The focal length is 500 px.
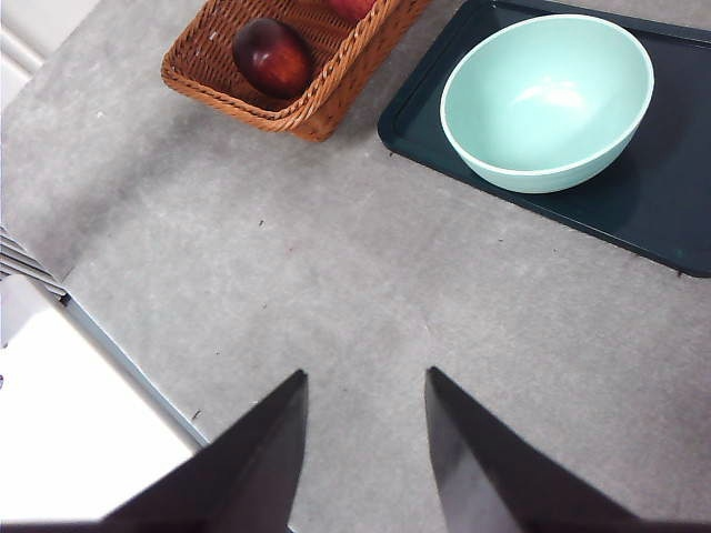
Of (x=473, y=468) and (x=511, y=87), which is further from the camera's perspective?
(x=511, y=87)

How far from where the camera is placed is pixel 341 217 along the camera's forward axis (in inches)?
15.34

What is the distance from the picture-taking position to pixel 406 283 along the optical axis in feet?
1.134

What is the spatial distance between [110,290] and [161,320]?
7.3 centimetres

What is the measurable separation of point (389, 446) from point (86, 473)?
24.2 centimetres

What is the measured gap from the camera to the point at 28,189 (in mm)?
562

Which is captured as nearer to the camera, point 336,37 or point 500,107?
point 500,107

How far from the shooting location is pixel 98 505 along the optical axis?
0.365m

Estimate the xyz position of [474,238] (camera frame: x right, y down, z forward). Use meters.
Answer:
(0.076, -0.018, 0.342)

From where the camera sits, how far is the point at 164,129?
1.696 ft

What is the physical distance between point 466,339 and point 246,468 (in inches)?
9.89

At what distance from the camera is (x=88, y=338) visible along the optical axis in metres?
0.441

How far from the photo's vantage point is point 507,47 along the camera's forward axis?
33.7 centimetres

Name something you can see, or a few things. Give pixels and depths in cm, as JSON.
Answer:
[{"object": "basket", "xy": [312, 106], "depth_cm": 36.4}, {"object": "plum", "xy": [272, 57], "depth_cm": 41.5}]

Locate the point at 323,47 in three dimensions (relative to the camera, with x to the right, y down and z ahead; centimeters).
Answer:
(-3.7, -20.2, 46.5)

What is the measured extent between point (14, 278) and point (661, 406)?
0.568 m

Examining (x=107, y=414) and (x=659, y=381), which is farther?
(x=107, y=414)

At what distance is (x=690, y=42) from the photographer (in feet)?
1.114
